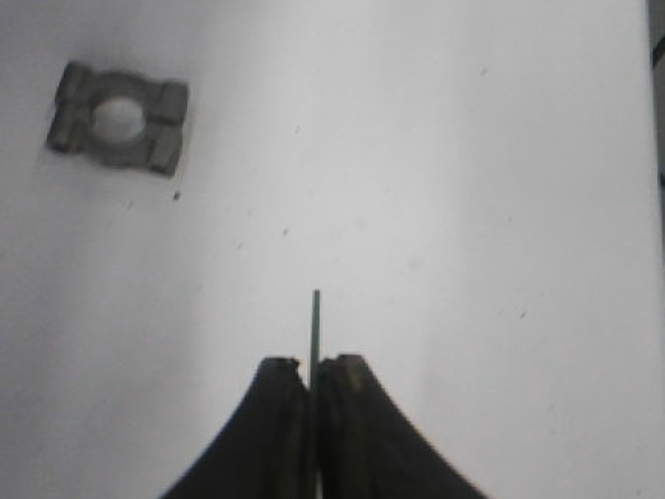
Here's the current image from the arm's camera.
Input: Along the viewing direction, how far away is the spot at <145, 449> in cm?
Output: About 27.6 centimeters
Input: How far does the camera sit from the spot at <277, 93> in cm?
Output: About 33.5 centimeters
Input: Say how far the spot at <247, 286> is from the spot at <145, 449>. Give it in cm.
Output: About 7.3 centimeters
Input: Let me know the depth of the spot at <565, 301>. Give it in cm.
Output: About 31.6 centimeters
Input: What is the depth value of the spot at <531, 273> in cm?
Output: About 31.9 centimeters
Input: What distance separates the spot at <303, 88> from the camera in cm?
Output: About 33.8 centimeters
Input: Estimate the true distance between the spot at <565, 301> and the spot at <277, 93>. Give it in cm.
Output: About 15.4 centimeters
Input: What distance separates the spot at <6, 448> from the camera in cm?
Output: About 27.0 centimeters
